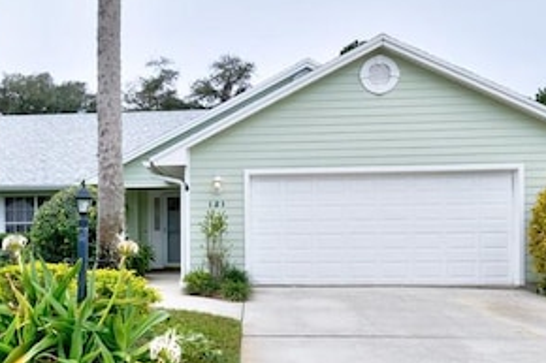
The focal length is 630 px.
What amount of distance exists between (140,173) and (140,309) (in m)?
11.2

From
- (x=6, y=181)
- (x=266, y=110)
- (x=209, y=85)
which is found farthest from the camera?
(x=209, y=85)

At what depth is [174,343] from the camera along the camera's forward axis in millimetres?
3884

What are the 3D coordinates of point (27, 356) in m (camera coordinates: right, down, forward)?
(-1.50, 1.07, 3.60)

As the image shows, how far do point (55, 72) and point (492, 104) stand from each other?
27587 millimetres

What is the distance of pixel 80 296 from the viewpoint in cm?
446

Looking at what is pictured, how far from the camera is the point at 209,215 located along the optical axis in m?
11.6

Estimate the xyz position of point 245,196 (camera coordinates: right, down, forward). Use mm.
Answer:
(-548, 297, 11978)

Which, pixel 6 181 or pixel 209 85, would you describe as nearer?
pixel 6 181

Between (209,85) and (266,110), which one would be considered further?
(209,85)

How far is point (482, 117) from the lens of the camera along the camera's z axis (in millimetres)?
12403

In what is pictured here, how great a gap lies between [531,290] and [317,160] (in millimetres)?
4295

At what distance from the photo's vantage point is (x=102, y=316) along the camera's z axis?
4173mm

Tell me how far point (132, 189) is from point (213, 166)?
5.28m

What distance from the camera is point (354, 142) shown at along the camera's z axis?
12232mm

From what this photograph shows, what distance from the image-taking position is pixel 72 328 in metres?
3.90

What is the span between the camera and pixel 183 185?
12.1m

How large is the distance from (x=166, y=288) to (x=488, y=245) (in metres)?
5.88

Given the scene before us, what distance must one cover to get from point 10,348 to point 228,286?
7.02 m

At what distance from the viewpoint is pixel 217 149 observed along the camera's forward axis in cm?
1211

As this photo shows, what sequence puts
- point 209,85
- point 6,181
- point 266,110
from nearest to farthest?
1. point 266,110
2. point 6,181
3. point 209,85

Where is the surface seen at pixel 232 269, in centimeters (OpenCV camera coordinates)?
(-75, 161, 1139)
